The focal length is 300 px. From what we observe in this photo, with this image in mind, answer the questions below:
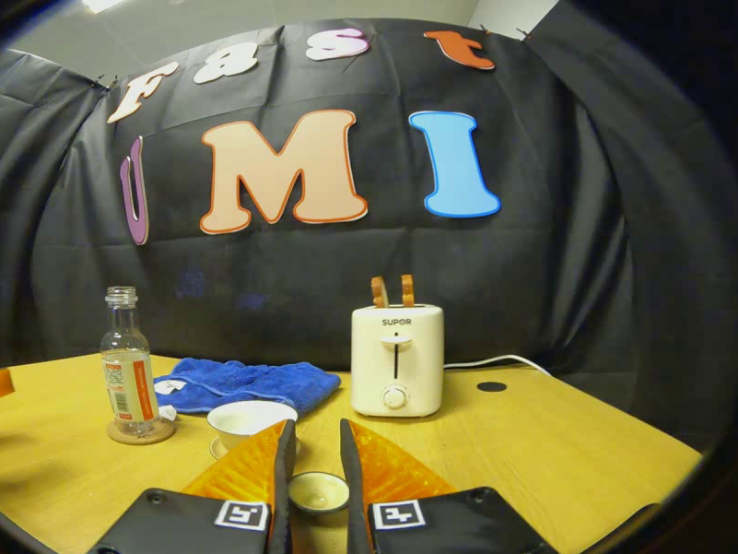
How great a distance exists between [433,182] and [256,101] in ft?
1.69

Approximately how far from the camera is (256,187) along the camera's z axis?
58.8 centimetres

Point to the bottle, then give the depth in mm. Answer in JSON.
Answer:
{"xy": [129, 366], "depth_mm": 225}

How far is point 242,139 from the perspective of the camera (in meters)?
0.59

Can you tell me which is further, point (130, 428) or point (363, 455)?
point (130, 428)

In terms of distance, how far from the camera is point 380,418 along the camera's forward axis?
371 millimetres

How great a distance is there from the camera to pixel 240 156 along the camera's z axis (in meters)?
0.59

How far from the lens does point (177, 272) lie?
613 millimetres

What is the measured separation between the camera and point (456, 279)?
58.7 centimetres

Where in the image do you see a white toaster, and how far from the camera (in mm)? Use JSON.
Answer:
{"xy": [396, 359], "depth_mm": 362}

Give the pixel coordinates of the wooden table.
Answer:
(560,453)

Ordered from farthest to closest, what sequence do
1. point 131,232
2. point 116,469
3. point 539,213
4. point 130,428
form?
point 131,232 → point 539,213 → point 130,428 → point 116,469

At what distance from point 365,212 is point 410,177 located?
0.438 ft

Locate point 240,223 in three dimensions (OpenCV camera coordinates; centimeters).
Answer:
(-27.6, -13.8, 59.0)

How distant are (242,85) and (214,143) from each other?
0.832 ft

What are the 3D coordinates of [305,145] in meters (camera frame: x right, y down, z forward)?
(-0.131, -0.341, 0.591)

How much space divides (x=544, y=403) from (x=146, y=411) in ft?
1.83

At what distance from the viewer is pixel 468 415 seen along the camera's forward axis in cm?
36.3

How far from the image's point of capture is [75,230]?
1.965 ft

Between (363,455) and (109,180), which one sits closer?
(363,455)

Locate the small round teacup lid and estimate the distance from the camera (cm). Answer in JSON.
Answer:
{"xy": [319, 492], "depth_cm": 8.8}
